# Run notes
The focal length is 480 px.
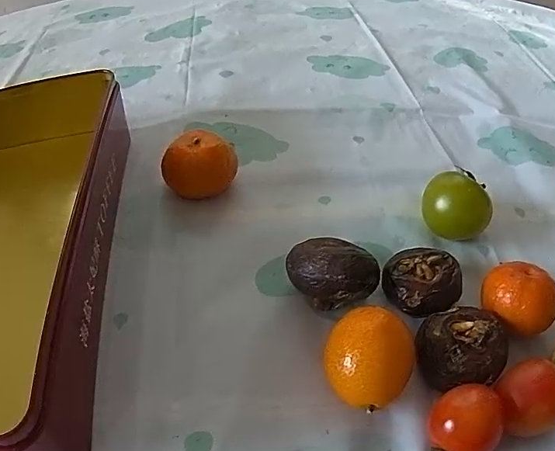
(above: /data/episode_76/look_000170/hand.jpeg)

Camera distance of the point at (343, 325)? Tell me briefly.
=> Looks like 17.8 cm.
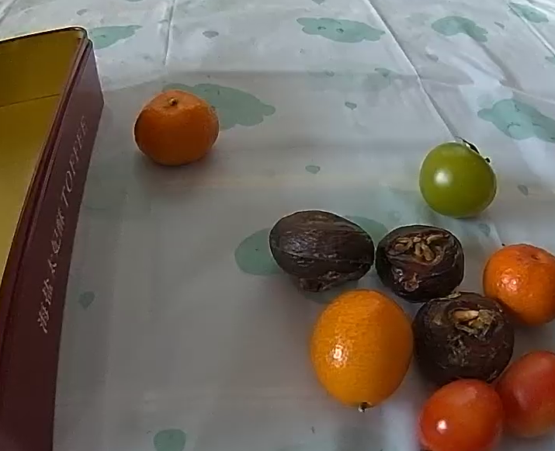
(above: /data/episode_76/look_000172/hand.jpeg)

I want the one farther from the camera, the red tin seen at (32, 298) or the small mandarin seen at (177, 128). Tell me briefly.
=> Probably the small mandarin.
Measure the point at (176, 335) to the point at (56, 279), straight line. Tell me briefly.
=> Just about 5.5 cm.
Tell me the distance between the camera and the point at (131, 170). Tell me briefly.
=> The point at (131, 170) sits about 23.7 cm away.
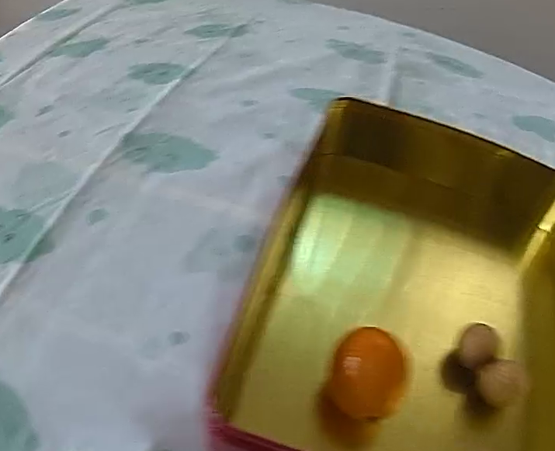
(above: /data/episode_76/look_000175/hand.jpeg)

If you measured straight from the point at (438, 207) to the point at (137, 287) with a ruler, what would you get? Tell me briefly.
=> Around 20.1 cm.
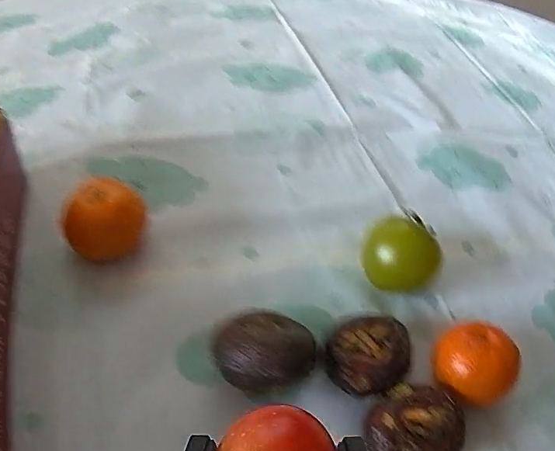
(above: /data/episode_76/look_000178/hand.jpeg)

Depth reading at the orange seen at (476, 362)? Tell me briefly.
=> It's 17.3 cm away.
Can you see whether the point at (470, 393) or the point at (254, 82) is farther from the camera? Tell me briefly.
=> The point at (254, 82) is farther.
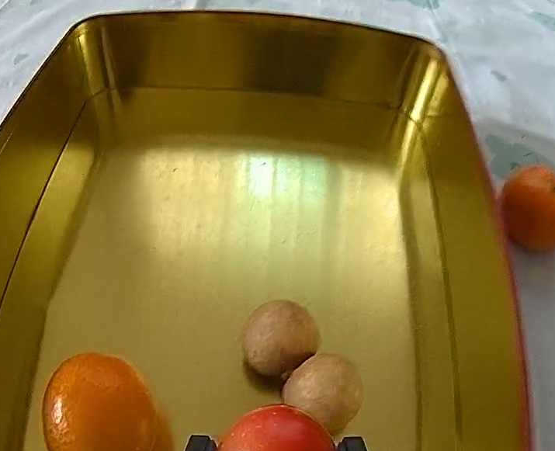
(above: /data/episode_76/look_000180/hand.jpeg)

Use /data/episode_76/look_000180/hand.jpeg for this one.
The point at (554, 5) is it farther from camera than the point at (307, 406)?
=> Yep
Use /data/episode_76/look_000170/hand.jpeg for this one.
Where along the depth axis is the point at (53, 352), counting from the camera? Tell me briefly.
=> It's roughly 14.9 cm from the lens.
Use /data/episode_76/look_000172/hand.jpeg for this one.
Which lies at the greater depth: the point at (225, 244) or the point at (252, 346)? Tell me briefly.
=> The point at (225, 244) lies farther out.
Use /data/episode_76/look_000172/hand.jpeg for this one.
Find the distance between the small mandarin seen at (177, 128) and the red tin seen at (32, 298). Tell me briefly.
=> I'd say 10.7 cm.
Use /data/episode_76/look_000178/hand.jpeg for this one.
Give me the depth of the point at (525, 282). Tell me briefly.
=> Depth: 24.4 cm.
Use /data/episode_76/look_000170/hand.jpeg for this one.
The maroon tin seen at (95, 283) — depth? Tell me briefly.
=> Looks like 20.5 cm.
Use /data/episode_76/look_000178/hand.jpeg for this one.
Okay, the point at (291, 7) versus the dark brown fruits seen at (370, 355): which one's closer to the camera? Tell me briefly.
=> The dark brown fruits seen at (370, 355) sit closer.
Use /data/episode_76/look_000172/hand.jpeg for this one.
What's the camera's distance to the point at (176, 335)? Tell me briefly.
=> Looks like 17.8 cm.
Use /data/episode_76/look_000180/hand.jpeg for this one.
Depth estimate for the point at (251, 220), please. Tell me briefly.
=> Close to 19.6 cm.
